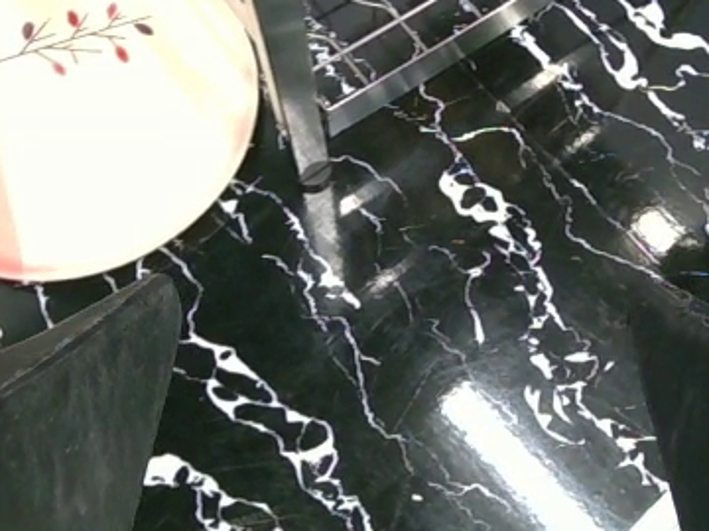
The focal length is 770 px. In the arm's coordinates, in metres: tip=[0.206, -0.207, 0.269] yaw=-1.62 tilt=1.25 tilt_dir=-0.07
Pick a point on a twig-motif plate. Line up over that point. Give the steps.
Twig-motif plate: at (65, 115)
Where the gripper would land: (385, 430)
Gap right in the picture ≈ -0.185 m
Gap up in the picture ≈ 0.168 m
Picture right, in the arm's axes = (cos(yaw), sin(yaw)) = (cos(-1.62), sin(-1.62)) = (-0.049, -0.999)
Picture up, in the arm's axes = (-sin(yaw), cos(yaw)) = (0.999, -0.049)
Move = gap right × picture right + gap up × picture up = -0.185 × (-0.049, -0.999) + 0.168 × (0.999, -0.049) = (0.177, 0.177) m
Goal = tip + move = (0.206, -0.207) + (0.177, 0.177) = (0.383, -0.030) m
Distance to move = √(0.177² + 0.177²) = 0.250 m
Lined up before moving (within 0.02 m)? 0.250 ≥ 0.02, so no
